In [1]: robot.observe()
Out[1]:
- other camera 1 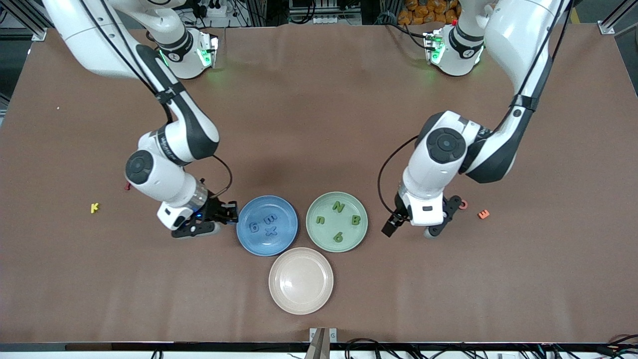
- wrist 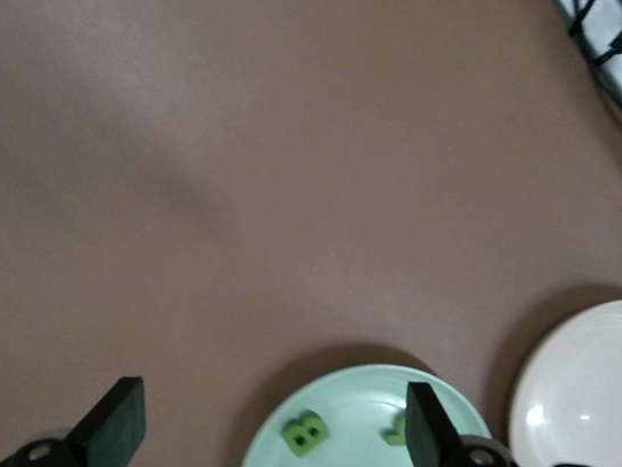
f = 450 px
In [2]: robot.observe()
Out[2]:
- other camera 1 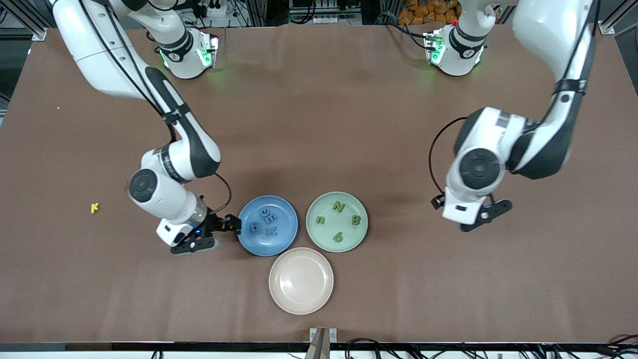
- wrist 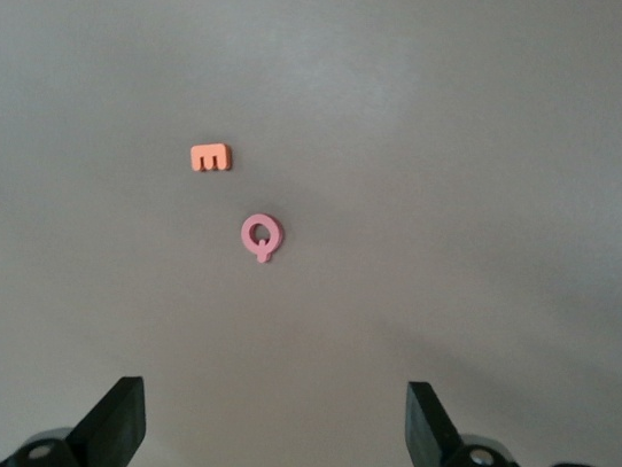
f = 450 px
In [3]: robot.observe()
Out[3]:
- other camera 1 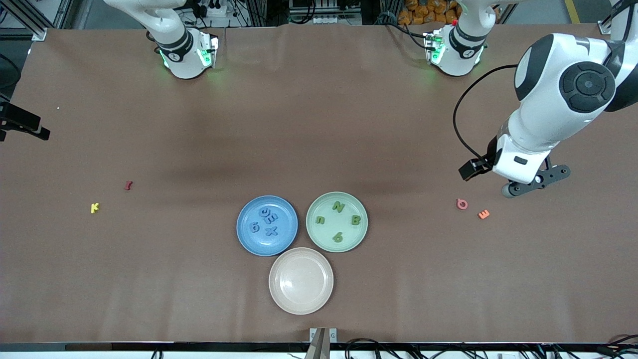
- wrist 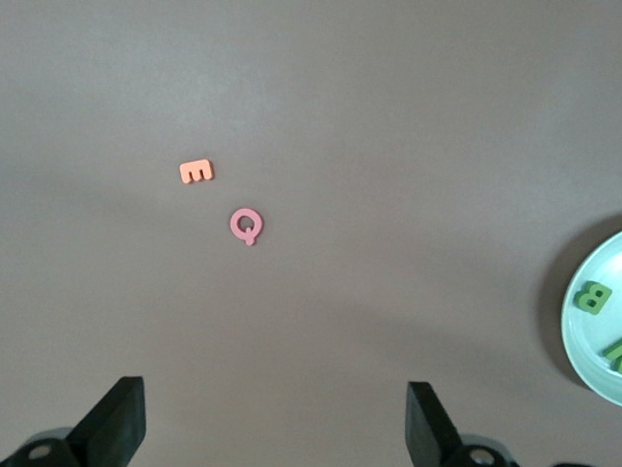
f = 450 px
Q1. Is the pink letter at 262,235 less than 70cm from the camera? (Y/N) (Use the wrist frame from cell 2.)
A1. Y.

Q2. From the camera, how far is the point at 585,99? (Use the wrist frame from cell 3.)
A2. 43.1cm.

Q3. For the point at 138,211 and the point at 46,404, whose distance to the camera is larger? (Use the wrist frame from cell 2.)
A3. The point at 46,404.

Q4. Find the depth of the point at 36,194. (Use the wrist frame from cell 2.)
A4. 42.9cm.

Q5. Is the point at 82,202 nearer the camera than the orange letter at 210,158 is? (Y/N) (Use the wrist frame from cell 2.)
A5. N.

